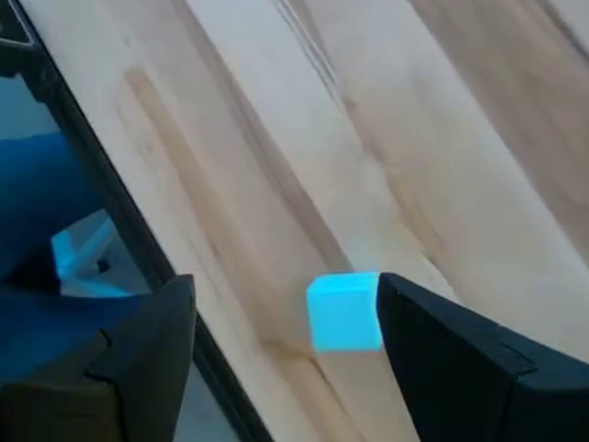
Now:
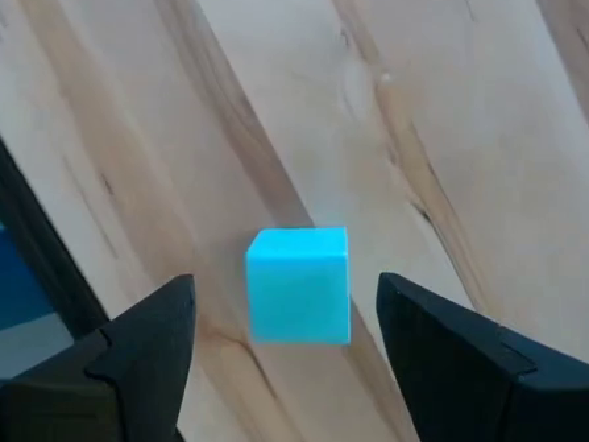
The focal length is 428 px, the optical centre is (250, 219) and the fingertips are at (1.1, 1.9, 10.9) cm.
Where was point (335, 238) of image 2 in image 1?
[369, 278]
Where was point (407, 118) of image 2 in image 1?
[412, 196]
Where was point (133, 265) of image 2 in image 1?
[234, 305]
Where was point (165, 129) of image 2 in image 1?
[252, 213]
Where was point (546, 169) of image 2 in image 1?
[513, 225]
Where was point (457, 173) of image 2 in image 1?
[452, 231]
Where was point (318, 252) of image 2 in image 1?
[357, 287]
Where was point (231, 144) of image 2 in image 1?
[295, 220]
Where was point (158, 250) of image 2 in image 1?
[250, 293]
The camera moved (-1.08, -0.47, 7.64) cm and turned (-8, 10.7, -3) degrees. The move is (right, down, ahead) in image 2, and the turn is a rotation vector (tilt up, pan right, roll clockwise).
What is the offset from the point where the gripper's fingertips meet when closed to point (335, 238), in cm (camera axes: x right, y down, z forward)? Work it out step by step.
In image 1: (369, 278)
Lens distortion: small
With the camera's turn undone = (369, 278) rotated by (8, -10.7, 3) degrees = (284, 221)
Disparity in x = 284 - 335 = -51 px
Pixels from centre = 284 - 250 = 34 px
Depth = (focal length * move right - pixels from centre * move ahead) / disparity = (428 * (-1.08) - 34 * 7.64) / (-51) = (-462.24 - 259.76) / (-51) = -722 / (-51) = 14.2 cm
Right of the camera = (x - centre x) * depth / focal length = (335 - 250) * 14.2 / 428 = 2.8 cm
Down from the camera = (y - centre y) * depth / focal length = (238 - 219) * 14.2 / 428 = 0.6 cm
Offset = (right, down, depth) - fingertips = (2.8, 0.6, 14.2) - (1.1, 1.9, 10.9) = (1.7, -1.3, 3.3) cm
Between the fingers? no
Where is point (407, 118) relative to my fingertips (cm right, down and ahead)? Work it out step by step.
In image 1: (412, 196)
Lens distortion: small
With the camera's turn undone = (412, 196) rotated by (8, -10.7, 3) degrees = (330, 144)
Disparity in x = 330 - 407 = -77 px
Pixels from centre = 330 - 250 = 80 px
Depth = (focal length * move right - pixels from centre * move ahead) / disparity = (428 * (-1.08) - 80 * 7.64) / (-77) = (-462.24 - 611.2) / (-77) = -1073.44 / (-77) = 13.9 cm
Right of the camera = (x - centre x) * depth / focal length = (407 - 250) * 13.9 / 428 = 5.1 cm
Down from the camera = (y - centre y) * depth / focal length = (118 - 219) * 13.9 / 428 = -3.3 cm
Offset = (right, down, depth) - fingertips = (5.1, -3.3, 13.9) - (1.1, 1.9, 10.9) = (4.0, -5.2, 3.0) cm
Between the fingers? no
